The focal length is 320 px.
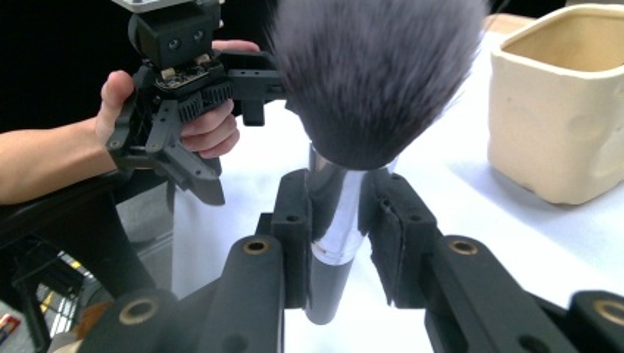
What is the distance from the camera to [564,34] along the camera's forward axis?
232mm

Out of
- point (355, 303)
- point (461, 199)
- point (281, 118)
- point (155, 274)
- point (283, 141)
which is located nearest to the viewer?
point (355, 303)

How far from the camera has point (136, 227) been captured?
5.228 feet

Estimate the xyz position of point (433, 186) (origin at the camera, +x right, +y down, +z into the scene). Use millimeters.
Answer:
(109, 9, 287)

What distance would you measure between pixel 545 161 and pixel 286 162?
0.255 metres

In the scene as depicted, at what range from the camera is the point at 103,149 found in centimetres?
30.8

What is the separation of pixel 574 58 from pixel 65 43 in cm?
87.4

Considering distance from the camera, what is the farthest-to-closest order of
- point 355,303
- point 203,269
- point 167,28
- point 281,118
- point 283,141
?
point 281,118, point 283,141, point 203,269, point 355,303, point 167,28

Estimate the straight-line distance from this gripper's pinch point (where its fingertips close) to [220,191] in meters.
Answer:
0.081

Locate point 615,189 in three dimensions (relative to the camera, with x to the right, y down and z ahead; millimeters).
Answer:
(221, 10, 231)

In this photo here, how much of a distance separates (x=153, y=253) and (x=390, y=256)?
5.042ft

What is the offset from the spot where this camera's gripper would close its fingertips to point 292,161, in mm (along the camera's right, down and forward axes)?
(-32, -24, 274)

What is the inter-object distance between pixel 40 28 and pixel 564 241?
36.32 inches

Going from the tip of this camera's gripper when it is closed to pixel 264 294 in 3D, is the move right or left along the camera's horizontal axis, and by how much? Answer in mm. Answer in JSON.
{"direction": "left", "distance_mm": 17}

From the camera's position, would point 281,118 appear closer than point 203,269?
No

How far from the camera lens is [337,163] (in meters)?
0.071

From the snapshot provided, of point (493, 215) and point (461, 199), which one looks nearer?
point (493, 215)

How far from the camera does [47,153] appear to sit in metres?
0.312

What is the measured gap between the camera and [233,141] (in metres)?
0.276

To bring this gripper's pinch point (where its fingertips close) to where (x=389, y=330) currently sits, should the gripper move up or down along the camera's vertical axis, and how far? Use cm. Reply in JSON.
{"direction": "down", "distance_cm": 9.5}

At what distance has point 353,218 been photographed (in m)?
0.085

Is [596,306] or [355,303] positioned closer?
[596,306]

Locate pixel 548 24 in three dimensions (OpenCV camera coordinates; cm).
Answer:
(16.8, -10.8, 22.6)

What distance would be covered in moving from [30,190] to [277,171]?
257 millimetres

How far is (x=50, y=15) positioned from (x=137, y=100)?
26.50 inches

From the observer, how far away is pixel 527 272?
0.681 feet

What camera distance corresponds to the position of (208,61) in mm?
231
